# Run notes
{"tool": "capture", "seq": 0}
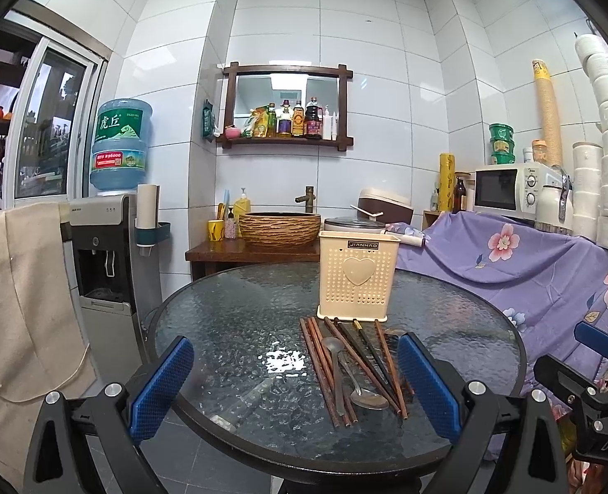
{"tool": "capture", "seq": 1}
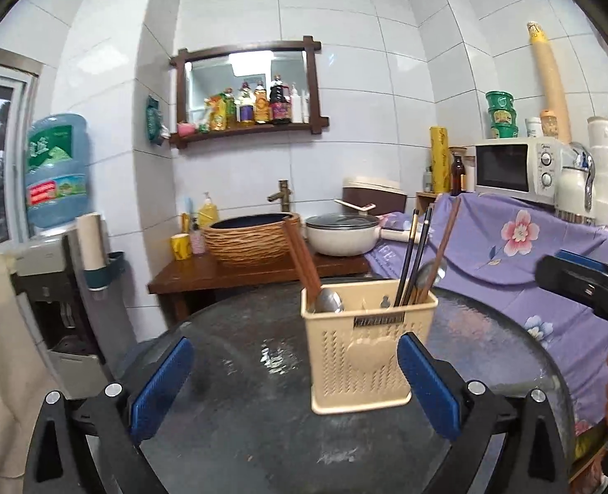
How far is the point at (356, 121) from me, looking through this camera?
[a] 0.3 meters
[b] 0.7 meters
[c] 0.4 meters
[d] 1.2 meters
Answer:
d
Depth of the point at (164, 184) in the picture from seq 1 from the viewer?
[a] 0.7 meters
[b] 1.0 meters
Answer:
b
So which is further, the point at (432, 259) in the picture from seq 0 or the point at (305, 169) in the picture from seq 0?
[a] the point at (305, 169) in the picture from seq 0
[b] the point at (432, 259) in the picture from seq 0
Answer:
a
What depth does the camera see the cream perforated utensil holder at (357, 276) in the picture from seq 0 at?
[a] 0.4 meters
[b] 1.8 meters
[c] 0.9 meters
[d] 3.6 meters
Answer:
a
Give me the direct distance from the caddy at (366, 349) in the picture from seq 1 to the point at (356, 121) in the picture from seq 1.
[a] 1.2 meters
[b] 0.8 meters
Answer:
a
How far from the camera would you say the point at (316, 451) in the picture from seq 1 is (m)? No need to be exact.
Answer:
0.2 meters
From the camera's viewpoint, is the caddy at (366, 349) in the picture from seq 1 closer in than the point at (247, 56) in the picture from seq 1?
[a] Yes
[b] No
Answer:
a
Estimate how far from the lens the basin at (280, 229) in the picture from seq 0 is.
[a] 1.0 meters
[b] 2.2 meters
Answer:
a
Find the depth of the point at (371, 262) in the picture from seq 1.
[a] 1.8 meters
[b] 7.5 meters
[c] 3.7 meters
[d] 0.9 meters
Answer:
d
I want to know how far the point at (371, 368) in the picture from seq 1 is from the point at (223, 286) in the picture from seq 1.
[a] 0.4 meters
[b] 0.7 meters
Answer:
b
